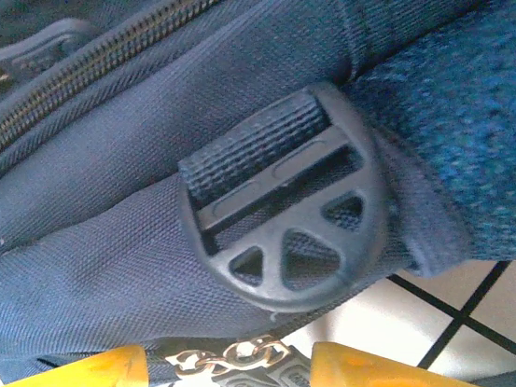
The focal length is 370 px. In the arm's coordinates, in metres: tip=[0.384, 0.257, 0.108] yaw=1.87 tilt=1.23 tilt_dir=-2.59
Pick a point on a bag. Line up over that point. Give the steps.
Bag: at (73, 246)
Going straight down, the gripper lands at: (229, 363)
Offset right in the image ≈ -0.014 m
Offset up in the image ≈ 0.019 m
Image right, in the arm's axes = (cos(yaw), sin(yaw)) = (cos(1.87), sin(1.87)) = (-0.295, 0.956)
Image up, in the arm's axes = (-sin(yaw), cos(yaw)) = (-0.956, -0.295)
Move = offset right × image right + offset up × image up = -0.014 × (-0.295, 0.956) + 0.019 × (-0.956, -0.295) = (-0.014, -0.019) m
Goal = tip + move = (0.384, 0.257) + (-0.014, -0.019) = (0.370, 0.238) m
Length of the move = √((-0.014)² + (-0.019)²) = 0.024 m
Lined up to begin with (within 0.02 m)? 0.024 ≥ 0.02, so no
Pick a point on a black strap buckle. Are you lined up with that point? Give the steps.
Black strap buckle: at (358, 247)
Going straight down, the gripper lands at: (229, 363)
Offset right in the image ≈ 0.043 m
Offset up in the image ≈ 0.006 m
Image right, in the arm's axes = (cos(yaw), sin(yaw)) = (cos(1.87), sin(1.87)) = (-0.295, 0.956)
Image up, in the arm's axes = (-sin(yaw), cos(yaw)) = (-0.956, -0.295)
Move = offset right × image right + offset up × image up = 0.043 × (-0.295, 0.956) + 0.006 × (-0.956, -0.295) = (-0.018, 0.039) m
Goal = tip + move = (0.384, 0.257) + (-0.018, 0.039) = (0.366, 0.296) m
Length of the move = √((-0.018)² + 0.039²) = 0.043 m
Lined up (within 0.02 m)? 0.043 ≥ 0.02, so no
